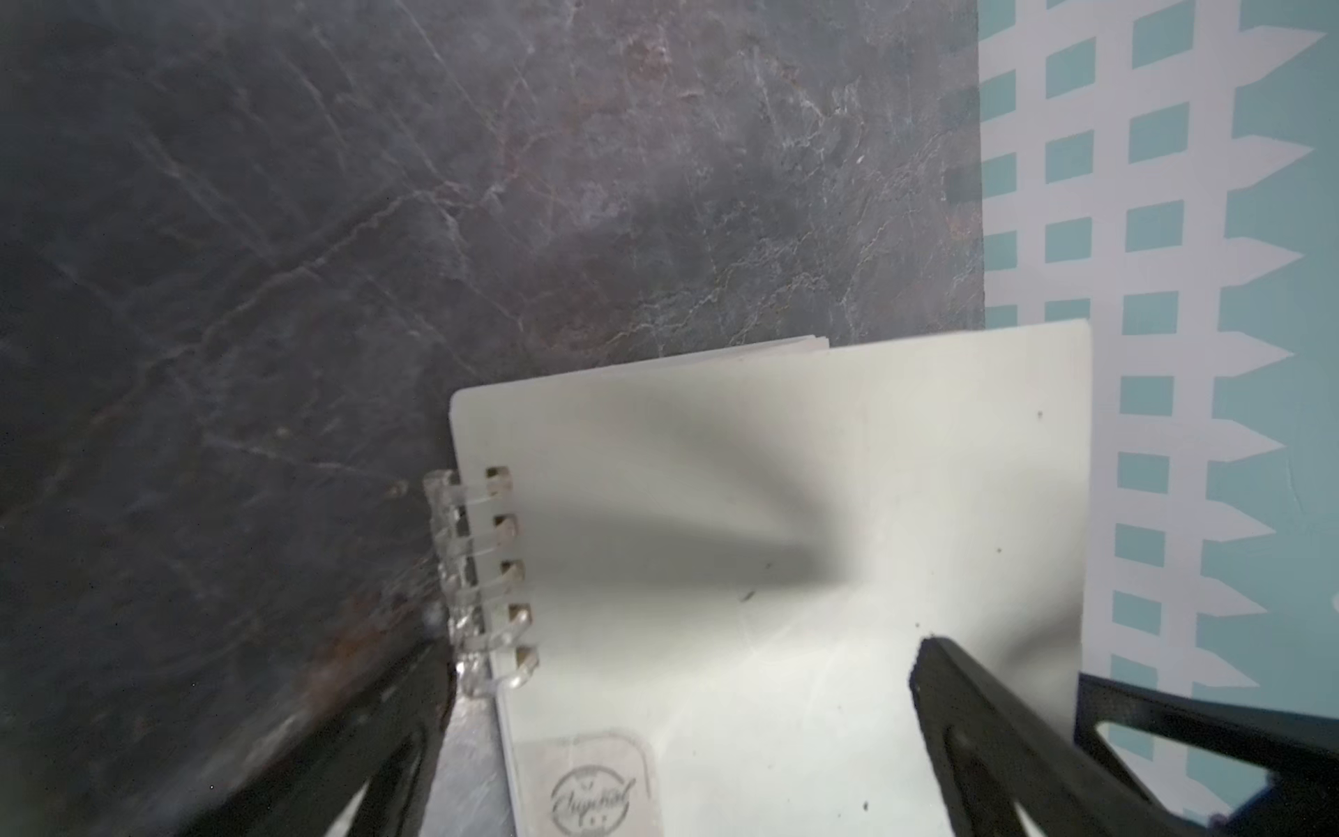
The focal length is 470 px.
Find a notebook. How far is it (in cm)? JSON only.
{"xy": [713, 530], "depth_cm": 10.9}
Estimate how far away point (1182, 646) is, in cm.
38.6
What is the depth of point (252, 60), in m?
0.078
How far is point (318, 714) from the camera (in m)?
0.088
